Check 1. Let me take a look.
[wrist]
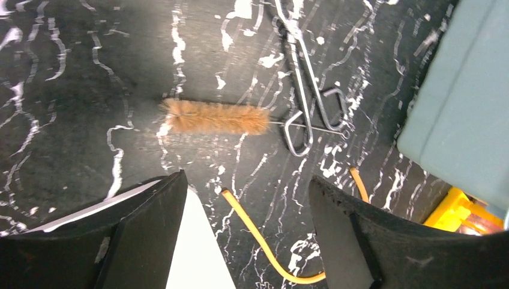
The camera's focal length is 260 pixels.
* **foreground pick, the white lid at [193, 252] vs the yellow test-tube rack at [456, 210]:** white lid
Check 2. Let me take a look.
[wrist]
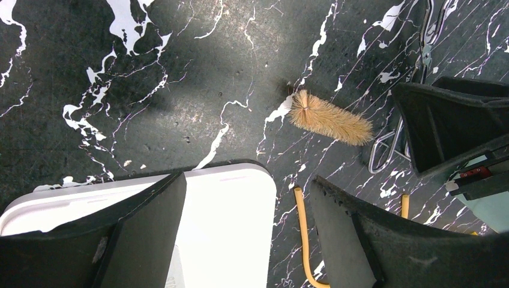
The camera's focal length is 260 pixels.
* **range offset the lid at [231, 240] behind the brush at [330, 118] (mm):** 56
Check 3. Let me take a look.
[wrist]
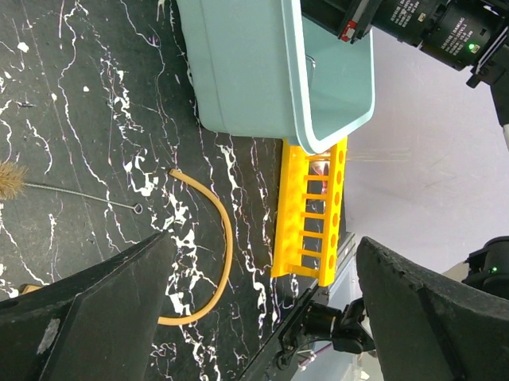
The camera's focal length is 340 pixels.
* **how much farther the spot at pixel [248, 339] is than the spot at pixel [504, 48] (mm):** 220
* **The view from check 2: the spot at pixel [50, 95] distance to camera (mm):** 159
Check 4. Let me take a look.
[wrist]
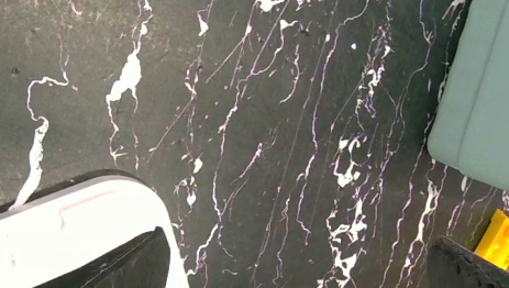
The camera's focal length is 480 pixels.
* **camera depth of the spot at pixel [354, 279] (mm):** 417
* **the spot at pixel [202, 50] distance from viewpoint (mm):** 287
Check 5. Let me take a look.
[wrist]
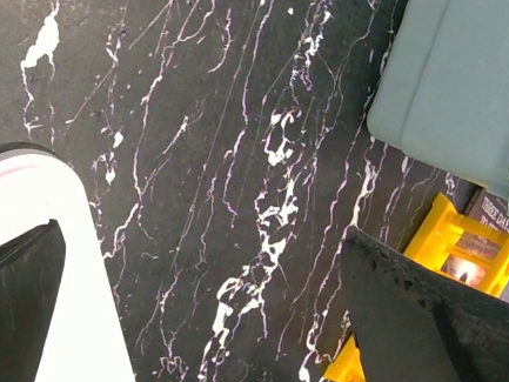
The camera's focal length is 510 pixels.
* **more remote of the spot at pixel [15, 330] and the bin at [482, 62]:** bin at [482, 62]
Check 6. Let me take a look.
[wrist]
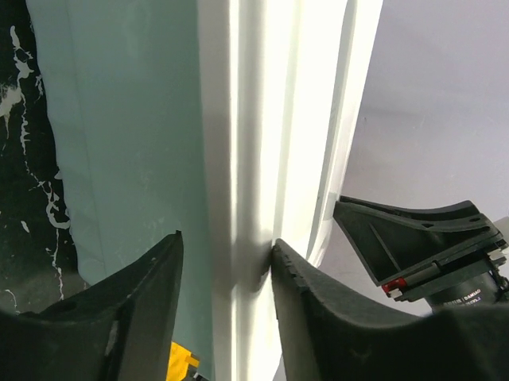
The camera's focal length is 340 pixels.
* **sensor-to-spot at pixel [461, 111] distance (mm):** 532
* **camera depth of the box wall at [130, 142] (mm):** 160
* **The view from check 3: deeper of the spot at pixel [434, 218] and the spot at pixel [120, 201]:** spot at pixel [434, 218]
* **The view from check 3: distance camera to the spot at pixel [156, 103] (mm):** 340
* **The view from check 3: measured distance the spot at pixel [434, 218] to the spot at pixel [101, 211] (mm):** 703
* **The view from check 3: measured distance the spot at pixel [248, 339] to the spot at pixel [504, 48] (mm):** 466
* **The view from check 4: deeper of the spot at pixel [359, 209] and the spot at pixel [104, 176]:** spot at pixel [359, 209]
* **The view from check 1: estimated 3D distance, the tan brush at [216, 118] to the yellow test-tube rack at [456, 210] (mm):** 451
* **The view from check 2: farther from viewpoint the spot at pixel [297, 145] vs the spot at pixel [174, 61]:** spot at pixel [297, 145]
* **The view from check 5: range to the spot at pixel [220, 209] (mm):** 359
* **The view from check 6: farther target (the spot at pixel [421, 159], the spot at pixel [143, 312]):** spot at pixel [421, 159]
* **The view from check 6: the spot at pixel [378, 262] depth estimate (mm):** 308
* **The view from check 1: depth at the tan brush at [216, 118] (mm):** 207
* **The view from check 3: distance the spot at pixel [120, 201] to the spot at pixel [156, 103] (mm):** 102
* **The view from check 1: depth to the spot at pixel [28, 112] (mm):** 178
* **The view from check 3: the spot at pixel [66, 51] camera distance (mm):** 265
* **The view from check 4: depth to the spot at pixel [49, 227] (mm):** 248
